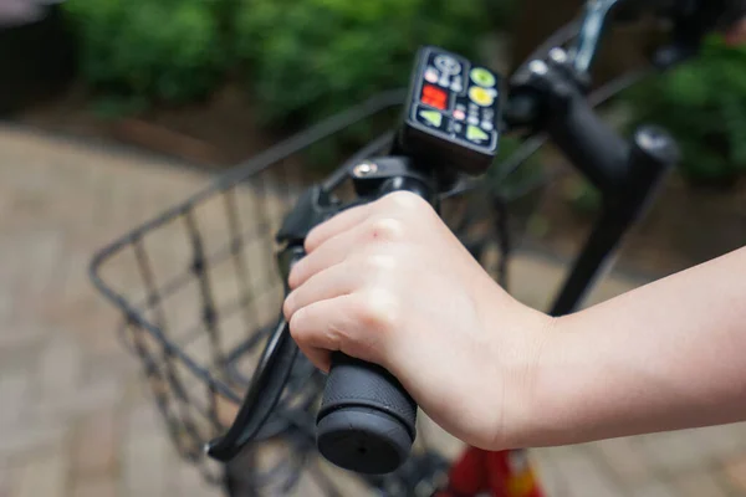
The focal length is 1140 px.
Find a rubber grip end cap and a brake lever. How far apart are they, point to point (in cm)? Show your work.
Rubber grip end cap: pixel (363, 440), depth ≈ 39.2 cm
Brake lever: pixel (280, 337), depth ≈ 44.3 cm
Offset across the image ≈ 4.6 cm
Depth offset = 44.3 - 39.2 = 5.1 cm
Total distance = sqrt(offset across the image^2 + depth offset^2) = sqrt(4.6^2 + 5.1^2) = 6.9 cm
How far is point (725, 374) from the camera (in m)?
0.388
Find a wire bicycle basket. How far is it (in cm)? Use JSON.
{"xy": [233, 311], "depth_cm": 99.5}
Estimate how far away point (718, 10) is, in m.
0.613
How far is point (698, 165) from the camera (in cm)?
130.5
